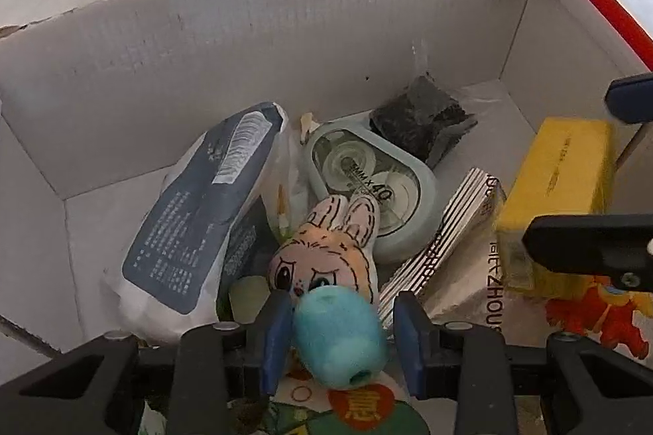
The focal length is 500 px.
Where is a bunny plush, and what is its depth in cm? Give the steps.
Pixel: (331, 249)
Endpoints: (280, 248), (372, 248)
Size in the image = 372 - 280 = 92 px
True size ~ 3.8 cm
Distance from the camera = focal length * true size / size in the image = 500 * 3.8 / 92 = 20.7 cm
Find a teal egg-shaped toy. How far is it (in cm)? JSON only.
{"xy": [339, 339], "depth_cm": 14.1}
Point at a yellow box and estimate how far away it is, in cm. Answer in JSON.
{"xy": [567, 171], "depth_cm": 15.8}
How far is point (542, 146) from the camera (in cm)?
17.5
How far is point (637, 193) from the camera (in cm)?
20.7
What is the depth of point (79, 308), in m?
0.212
